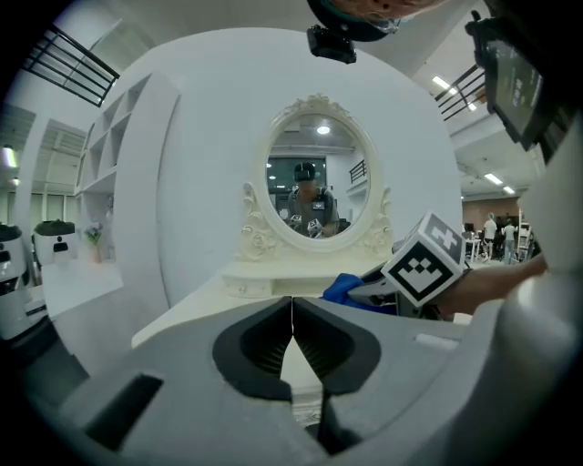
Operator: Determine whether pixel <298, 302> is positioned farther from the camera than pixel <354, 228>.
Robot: no
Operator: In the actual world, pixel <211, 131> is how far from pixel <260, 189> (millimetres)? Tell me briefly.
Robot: About 392 millimeters.
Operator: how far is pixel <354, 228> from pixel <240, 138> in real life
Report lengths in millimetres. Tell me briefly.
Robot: They're about 599 millimeters apart.
